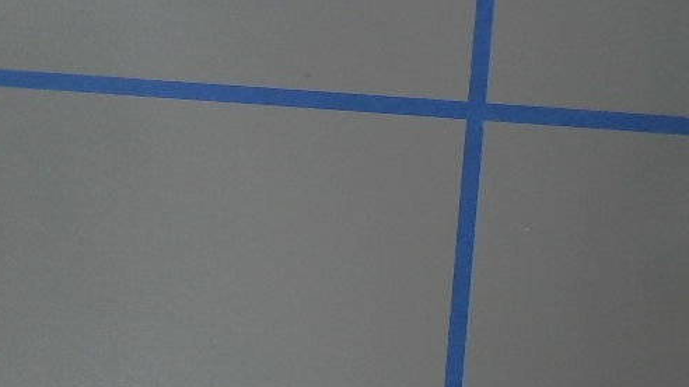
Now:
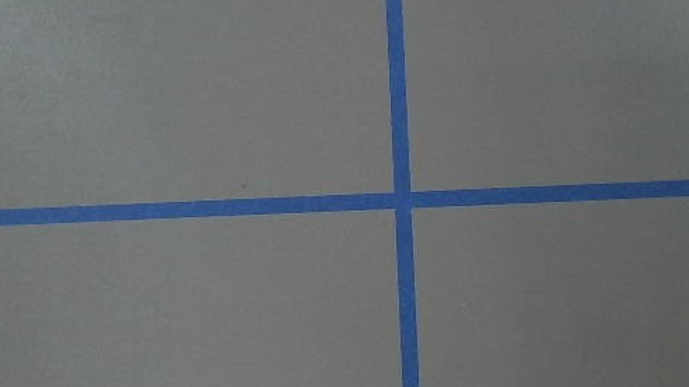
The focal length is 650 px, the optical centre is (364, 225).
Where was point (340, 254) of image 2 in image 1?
[402, 161]
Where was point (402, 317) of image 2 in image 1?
[459, 235]
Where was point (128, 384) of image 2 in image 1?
[167, 270]
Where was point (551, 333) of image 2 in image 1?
[614, 269]
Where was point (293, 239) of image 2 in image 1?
[353, 139]
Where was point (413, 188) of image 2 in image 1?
[489, 99]
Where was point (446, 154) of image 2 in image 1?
[529, 67]
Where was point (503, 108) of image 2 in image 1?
[599, 22]
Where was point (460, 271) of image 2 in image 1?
[526, 194]
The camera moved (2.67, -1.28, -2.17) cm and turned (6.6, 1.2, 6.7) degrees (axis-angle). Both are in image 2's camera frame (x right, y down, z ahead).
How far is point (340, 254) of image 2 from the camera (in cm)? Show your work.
Same point in image 1: (402, 161)
Lens distortion: small
Corrected for the turn = (402, 161) rotated by (-6.6, -1.2, -6.7) degrees = (385, 233)
Shift in x = 385 - 340 = 45 px
Pixels from centre = 385 - 364 = 21 px
Depth = (focal length × move right - pixels from centre × move ahead) / shift = (650 × 2.67 - 21 × (-2.17)) / 45 = (1735.5 - (-45.57)) / 45 = 1781.07 / 45 = 39.6 cm
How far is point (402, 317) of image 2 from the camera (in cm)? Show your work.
Same point in image 1: (459, 235)
Lens distortion: small
Corrected for the turn = (459, 235) rotated by (-6.6, -1.2, -6.7) degrees = (451, 300)
Shift in x = 451 - 402 = 49 px
Pixels from centre = 451 - 364 = 87 px
Depth = (focal length × move right - pixels from centre × move ahead) / shift = (650 × 2.67 - 87 × (-2.17)) / 49 = (1735.5 - (-188.79)) / 49 = 1924.29 / 49 = 39.3 cm
